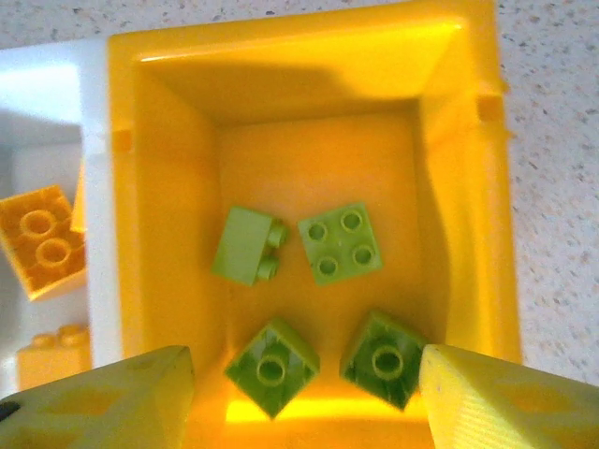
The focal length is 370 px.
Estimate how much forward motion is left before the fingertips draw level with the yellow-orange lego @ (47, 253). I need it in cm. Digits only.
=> 8.3
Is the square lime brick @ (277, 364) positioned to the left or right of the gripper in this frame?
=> left
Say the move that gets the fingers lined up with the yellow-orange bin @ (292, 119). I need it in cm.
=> 0.6 to the left; 4.1 up
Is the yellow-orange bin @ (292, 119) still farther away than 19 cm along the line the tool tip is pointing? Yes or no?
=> No.
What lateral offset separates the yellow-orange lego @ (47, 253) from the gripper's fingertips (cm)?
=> 12.4 to the left
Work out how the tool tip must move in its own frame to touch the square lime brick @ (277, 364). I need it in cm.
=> 1.2 to the left; 5.8 down; 5.4 forward
